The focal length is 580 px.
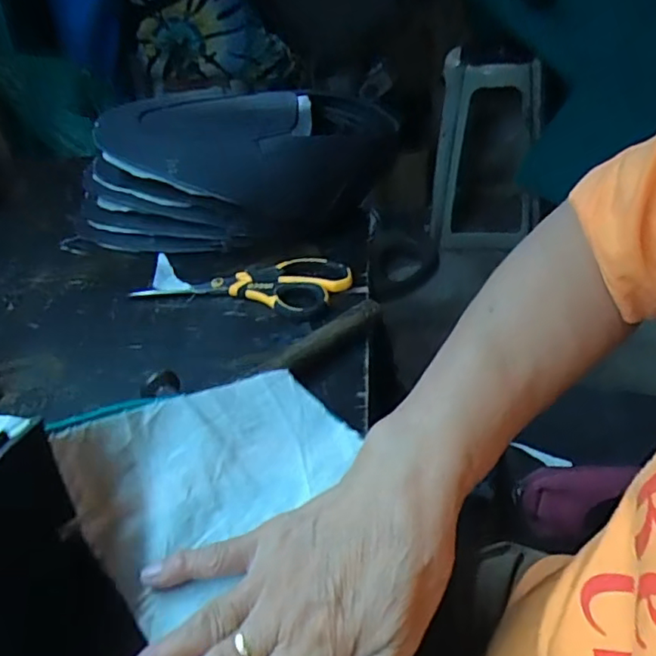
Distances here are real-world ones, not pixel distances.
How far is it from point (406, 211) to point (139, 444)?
1.64 meters

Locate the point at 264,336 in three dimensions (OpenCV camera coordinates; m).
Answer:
(-0.053, 0.007, 0.488)

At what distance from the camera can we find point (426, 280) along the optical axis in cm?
175.0

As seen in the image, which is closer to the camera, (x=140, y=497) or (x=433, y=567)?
(x=433, y=567)

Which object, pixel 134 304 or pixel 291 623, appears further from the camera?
pixel 134 304

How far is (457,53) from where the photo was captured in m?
1.59

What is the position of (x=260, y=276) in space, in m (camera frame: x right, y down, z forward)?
(-0.063, -0.047, 0.539)

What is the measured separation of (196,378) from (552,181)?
1.50 metres

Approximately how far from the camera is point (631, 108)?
5.395 ft

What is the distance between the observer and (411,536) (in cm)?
26.0

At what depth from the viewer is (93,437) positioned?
0.30 m

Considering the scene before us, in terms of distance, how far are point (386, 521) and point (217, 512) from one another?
0.10 meters

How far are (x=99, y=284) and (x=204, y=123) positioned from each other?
7.38 inches

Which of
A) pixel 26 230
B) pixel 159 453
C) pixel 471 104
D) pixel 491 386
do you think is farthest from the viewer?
pixel 471 104

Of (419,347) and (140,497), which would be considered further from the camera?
(419,347)

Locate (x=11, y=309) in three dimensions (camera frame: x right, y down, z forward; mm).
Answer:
(-299, -17, 551)

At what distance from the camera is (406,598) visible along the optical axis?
25.0 centimetres

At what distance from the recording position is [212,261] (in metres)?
0.59

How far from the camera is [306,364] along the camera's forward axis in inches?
17.36

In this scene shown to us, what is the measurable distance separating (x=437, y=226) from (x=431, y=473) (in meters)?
1.65

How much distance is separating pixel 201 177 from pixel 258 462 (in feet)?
1.01

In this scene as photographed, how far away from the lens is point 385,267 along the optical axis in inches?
69.20

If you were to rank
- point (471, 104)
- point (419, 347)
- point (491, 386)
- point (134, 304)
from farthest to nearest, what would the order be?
point (419, 347)
point (471, 104)
point (134, 304)
point (491, 386)
